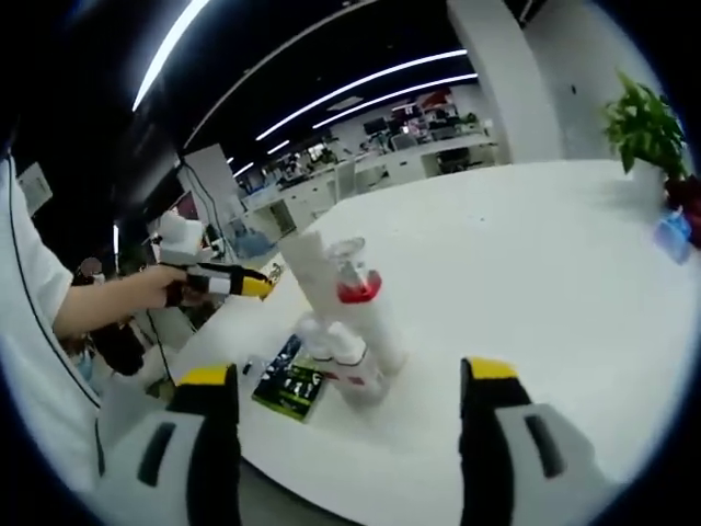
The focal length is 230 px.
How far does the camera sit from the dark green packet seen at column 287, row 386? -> about 0.286 m
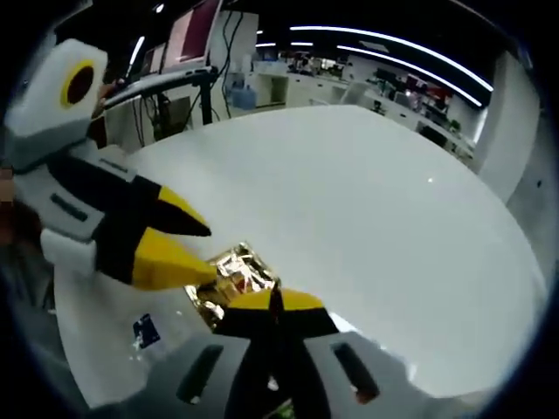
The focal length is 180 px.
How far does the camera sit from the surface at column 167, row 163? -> about 0.238 m
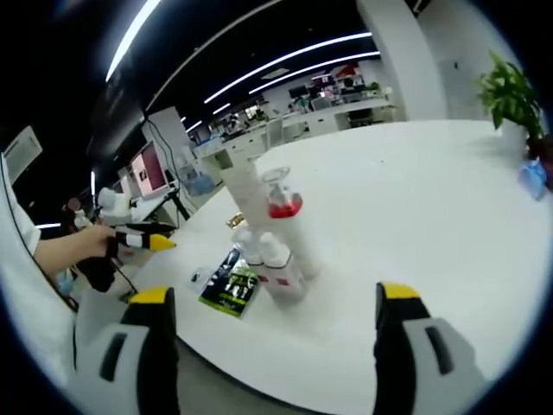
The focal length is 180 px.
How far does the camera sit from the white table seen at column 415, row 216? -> about 0.259 m
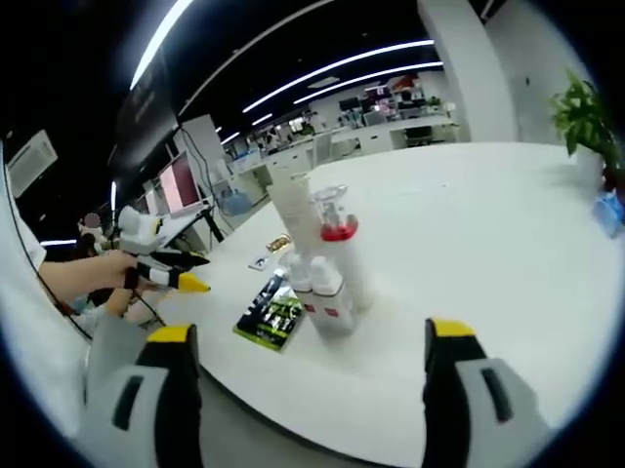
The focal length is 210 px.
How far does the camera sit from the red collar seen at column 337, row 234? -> about 0.213 m
